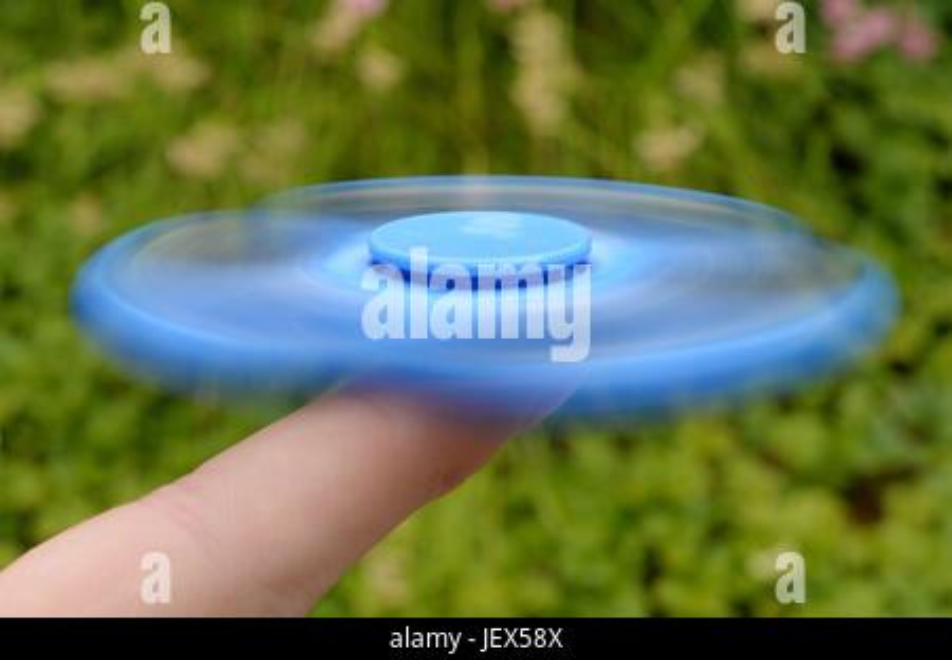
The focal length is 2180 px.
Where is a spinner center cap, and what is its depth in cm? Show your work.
Position in the image: (481, 240)
Opposite edges: (369, 240), (591, 240)
Apparent span = 591 - 369 = 222 px
True span: about 2.1 cm
Distance from the camera = focal length * true span / apparent span = 2180 * 2.1 / 222 = 20.6 cm
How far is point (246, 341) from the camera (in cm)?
17.8
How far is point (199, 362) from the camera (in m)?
0.179
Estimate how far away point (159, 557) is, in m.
0.183
